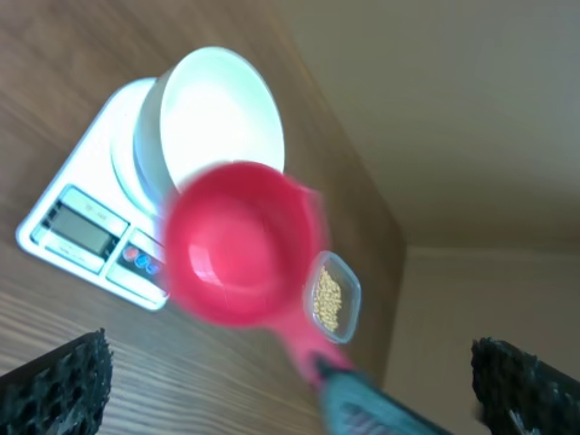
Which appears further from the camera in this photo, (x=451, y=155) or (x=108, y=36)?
(x=451, y=155)

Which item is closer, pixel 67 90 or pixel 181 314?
pixel 67 90

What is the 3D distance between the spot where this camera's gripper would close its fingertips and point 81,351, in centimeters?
4.8

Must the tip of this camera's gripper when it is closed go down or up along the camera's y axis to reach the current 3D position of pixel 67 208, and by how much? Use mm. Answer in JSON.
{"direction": "up", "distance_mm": 41}

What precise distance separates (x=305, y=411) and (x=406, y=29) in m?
0.625

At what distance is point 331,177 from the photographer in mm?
741

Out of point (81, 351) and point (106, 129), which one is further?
point (106, 129)

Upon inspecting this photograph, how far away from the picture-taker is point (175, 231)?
0.213 m

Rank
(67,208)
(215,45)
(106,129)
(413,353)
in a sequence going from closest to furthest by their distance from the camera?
1. (67,208)
2. (106,129)
3. (215,45)
4. (413,353)

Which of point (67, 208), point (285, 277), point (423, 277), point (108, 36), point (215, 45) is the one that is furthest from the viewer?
point (423, 277)

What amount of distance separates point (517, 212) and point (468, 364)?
1.183 feet

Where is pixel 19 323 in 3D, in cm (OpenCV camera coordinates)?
(-21.5, 8.4, 31.7)

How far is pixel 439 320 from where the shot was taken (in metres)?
0.946

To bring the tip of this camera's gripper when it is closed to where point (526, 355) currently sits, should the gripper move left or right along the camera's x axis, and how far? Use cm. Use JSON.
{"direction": "right", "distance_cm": 4.8}

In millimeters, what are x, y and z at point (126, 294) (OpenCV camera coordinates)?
(-154, 73, 374)

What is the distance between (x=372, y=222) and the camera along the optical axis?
0.896 meters

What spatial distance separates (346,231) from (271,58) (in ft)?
1.181

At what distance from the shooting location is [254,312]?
0.222 metres

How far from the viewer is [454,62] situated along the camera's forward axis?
58.3cm

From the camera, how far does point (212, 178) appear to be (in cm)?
21.4

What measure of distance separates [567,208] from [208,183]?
0.834m

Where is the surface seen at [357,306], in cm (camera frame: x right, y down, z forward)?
(11.4, 15.1, 66.2)

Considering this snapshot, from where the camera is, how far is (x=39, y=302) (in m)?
0.328

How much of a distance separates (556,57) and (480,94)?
0.372 feet

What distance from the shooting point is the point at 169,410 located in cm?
43.3

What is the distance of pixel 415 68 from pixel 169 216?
538 mm

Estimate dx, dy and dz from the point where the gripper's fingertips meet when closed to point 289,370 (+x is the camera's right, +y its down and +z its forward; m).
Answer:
(-0.003, 0.209, 0.527)
